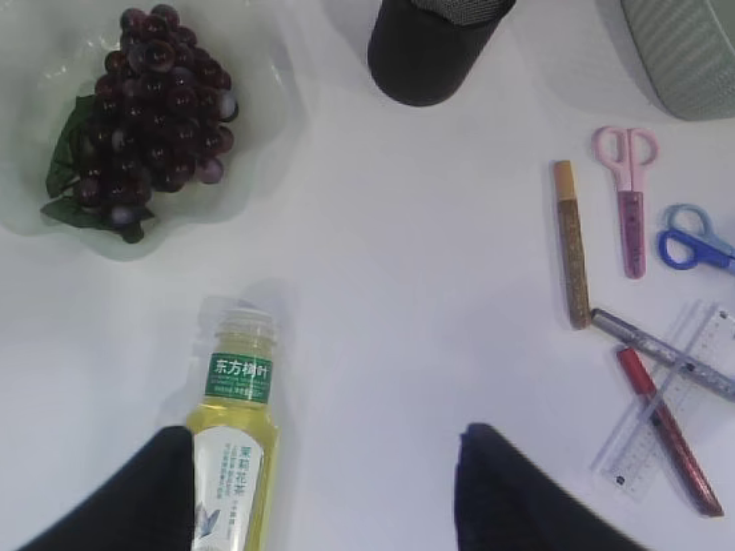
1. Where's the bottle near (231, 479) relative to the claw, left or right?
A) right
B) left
B
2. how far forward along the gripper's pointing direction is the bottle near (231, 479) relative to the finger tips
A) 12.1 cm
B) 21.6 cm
B
